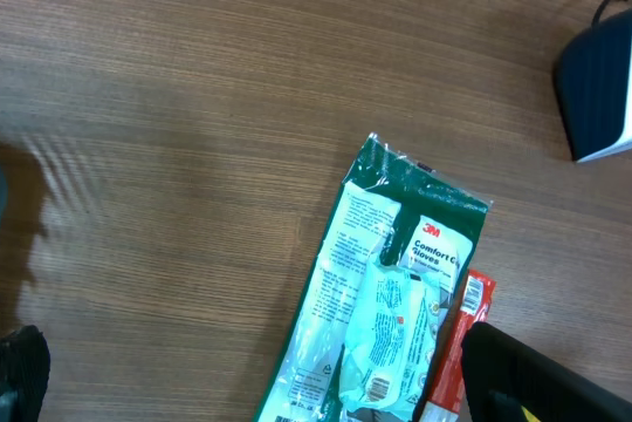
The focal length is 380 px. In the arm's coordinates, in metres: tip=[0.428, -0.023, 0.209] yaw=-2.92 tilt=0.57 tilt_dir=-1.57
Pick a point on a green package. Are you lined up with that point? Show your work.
Green package: pixel (349, 240)
Where the gripper would land: (224, 279)
Offset right in the picture ≈ 0.102 m
Offset up in the picture ≈ 0.033 m
Picture right, in the arm's axes = (cos(yaw), sin(yaw)) = (cos(-2.92), sin(-2.92)) = (-0.976, -0.220)
Picture up, in the arm's axes = (-sin(yaw), cos(yaw)) = (0.220, -0.976)
Move = offset right × picture right + offset up × picture up = 0.102 × (-0.976, -0.220) + 0.033 × (0.220, -0.976) = (-0.092, -0.055) m
New position = tip + move = (0.428, -0.023) + (-0.092, -0.055) = (0.336, -0.078) m
Length of the move = √((-0.092)² + (-0.055)²) = 0.107 m
Lined up (within 0.02 m)? 0.107 ≥ 0.02, so no
